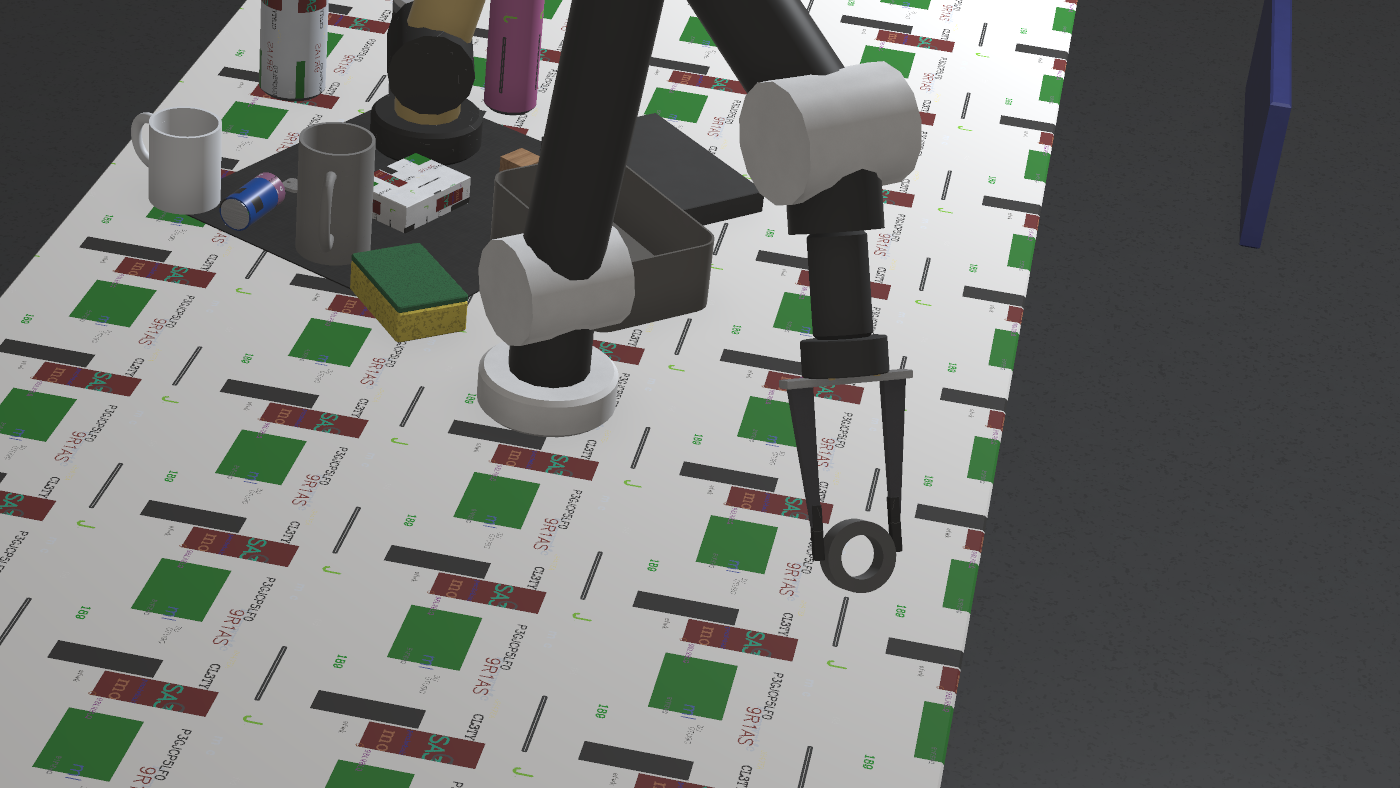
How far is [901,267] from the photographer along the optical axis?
2.71 m

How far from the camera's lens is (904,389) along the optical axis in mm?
2087

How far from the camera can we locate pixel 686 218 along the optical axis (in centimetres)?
261.5

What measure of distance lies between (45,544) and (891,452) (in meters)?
0.64

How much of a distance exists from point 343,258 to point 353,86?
1.242 feet

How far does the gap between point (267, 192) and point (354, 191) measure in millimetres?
120

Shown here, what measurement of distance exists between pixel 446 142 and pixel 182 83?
1.002 ft

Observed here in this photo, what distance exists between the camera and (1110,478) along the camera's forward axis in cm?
399.1

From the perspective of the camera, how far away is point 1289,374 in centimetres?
429.3

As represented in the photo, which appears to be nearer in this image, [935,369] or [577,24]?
[577,24]

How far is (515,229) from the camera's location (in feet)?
8.60

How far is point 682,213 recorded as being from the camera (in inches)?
103.10

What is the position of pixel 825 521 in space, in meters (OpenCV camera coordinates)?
(0.100, 0.102, 2.327)

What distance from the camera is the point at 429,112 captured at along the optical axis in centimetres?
276.8

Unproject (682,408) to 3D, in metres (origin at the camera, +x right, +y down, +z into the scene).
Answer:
(-0.015, 0.012, 2.456)

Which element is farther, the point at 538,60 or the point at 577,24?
the point at 538,60

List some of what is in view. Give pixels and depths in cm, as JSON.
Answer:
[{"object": "mug", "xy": [181, 158], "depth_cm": 263.0}, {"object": "box", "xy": [417, 192], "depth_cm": 268.2}]
